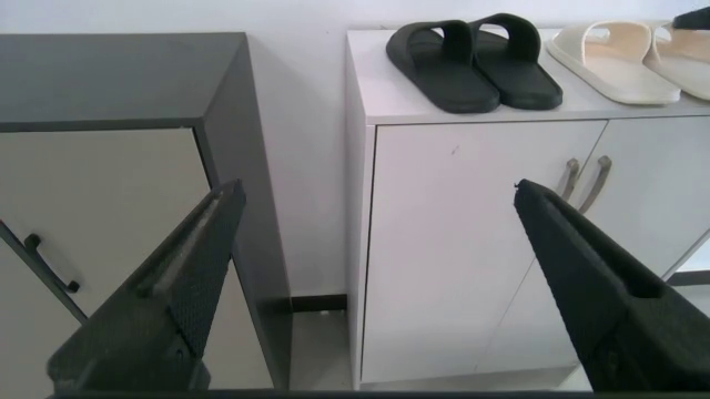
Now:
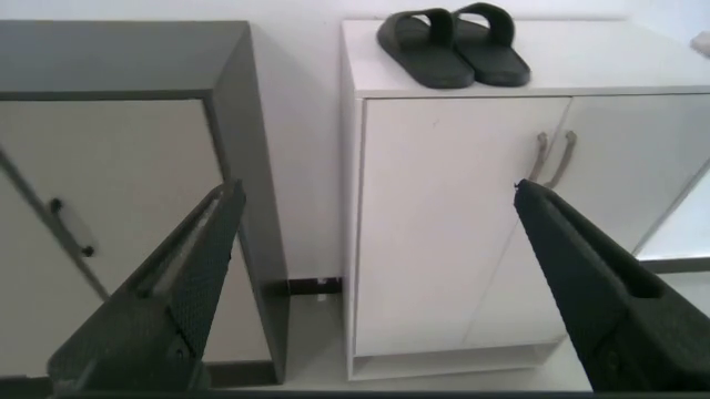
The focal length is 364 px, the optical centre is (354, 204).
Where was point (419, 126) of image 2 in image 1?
[436, 154]
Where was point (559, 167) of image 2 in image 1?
[590, 194]
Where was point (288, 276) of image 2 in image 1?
[291, 293]
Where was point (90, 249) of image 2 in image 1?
[75, 285]
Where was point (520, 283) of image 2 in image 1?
[540, 309]
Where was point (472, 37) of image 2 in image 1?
[491, 49]
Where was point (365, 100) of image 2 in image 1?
[376, 127]
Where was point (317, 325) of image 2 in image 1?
[322, 343]
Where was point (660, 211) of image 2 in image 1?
[697, 237]
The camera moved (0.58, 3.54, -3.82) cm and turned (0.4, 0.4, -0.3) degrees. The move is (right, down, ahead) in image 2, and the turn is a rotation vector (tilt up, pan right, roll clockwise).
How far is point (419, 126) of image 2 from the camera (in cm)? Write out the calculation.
Same point in image 1: (436, 154)
Lens distortion: small
Without the rotation = (436, 154) rotated by (-0.4, -0.4, 0.3) degrees = (434, 157)
Disparity in y = 157 − 126 = 31 px
Pixels from centre = 157 − 204 = -47 px
Depth = (focal length × move down − pixels from centre × move ahead) / disparity = (364 × 3.54 − (-47) × (-3.82)) / 31 = (1288.56 − 179.54) / 31 = 1109.02 / 31 = 35.8 cm
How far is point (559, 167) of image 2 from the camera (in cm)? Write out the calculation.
Same point in image 1: (590, 194)
Lens distortion: small
Without the rotation = (590, 194) rotated by (-0.4, -0.4, 0.3) degrees = (586, 198)
Disparity in y = 198 − 167 = 31 px
Pixels from centre = 198 − 204 = -6 px
Depth = (focal length × move down − pixels from centre × move ahead) / disparity = (364 × 3.54 − (-6) × (-3.82)) / 31 = (1288.56 − 22.92) / 31 = 1265.64 / 31 = 40.8 cm
